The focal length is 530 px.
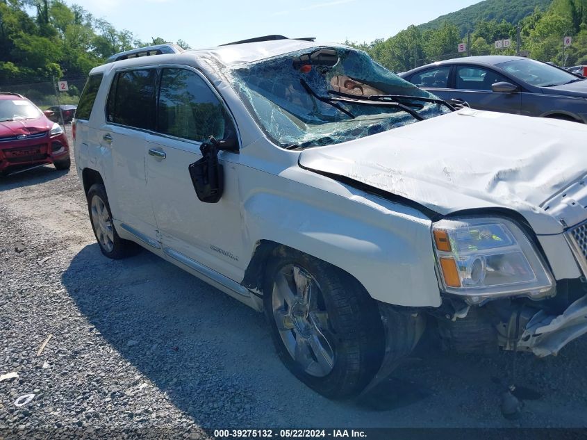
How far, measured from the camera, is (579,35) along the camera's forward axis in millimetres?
46312

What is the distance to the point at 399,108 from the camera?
3.75 metres

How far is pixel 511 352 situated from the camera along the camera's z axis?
3.07m

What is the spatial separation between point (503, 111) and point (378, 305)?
6.11m

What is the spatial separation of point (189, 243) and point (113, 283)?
56.0 inches

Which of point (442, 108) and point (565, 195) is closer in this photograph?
point (565, 195)

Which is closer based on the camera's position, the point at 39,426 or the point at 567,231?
the point at 567,231

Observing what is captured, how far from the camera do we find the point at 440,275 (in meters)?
2.25

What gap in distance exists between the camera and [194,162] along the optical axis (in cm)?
338

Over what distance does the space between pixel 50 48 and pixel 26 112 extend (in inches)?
2388

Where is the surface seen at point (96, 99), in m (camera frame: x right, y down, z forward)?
(-1.89, -1.15, 5.04)

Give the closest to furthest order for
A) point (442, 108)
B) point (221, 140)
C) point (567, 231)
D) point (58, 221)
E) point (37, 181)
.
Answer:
point (567, 231) → point (221, 140) → point (442, 108) → point (58, 221) → point (37, 181)

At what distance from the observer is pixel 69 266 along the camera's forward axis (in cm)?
533

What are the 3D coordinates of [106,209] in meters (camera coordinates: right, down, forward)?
(-1.82, -0.10, 5.13)

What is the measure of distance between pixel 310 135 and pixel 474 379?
1700 millimetres

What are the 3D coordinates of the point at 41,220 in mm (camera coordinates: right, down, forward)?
(-3456, 0, 7219)

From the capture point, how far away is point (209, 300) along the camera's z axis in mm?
4273

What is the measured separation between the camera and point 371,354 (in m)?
2.60

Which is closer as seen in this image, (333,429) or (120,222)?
(333,429)

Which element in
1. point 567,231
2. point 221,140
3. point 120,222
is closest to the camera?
point 567,231

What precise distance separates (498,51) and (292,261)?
129 ft

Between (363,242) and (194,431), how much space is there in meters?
1.37

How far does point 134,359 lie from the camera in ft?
11.5
